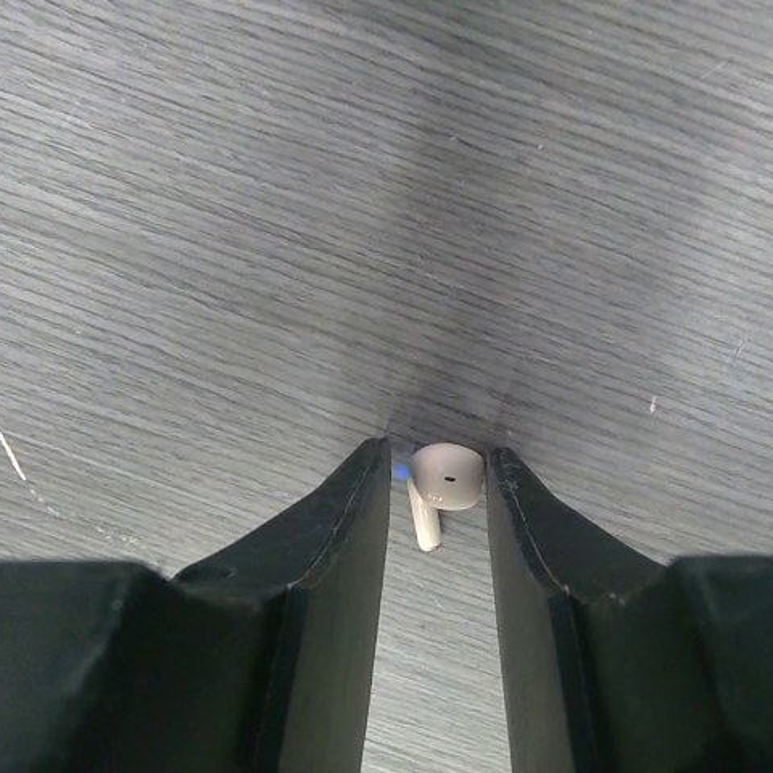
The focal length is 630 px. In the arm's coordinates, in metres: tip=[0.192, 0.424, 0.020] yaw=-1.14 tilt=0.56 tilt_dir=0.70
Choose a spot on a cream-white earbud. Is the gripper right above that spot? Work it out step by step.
Cream-white earbud: at (446, 471)
Going straight down, the gripper lands at: (435, 461)
Offset right in the picture ≈ 0.003 m
Offset up in the picture ≈ -0.001 m
Picture right, in the arm's axes = (cos(yaw), sin(yaw)) = (cos(-1.14), sin(-1.14)) = (0.418, -0.909)
Picture up, in the arm's axes = (-sin(yaw), cos(yaw)) = (0.909, 0.418)
Move = offset right × picture right + offset up × picture up = 0.003 × (0.418, -0.909) + (-0.001) × (0.909, 0.418) = (0.000, -0.003) m
Goal = tip + move = (0.192, 0.424) + (0.000, -0.003) = (0.192, 0.421) m
Length of the move = √(0.000² + (-0.003)²) = 0.003 m
Lined up (within 0.02 m)? 0.003 < 0.02, so yes
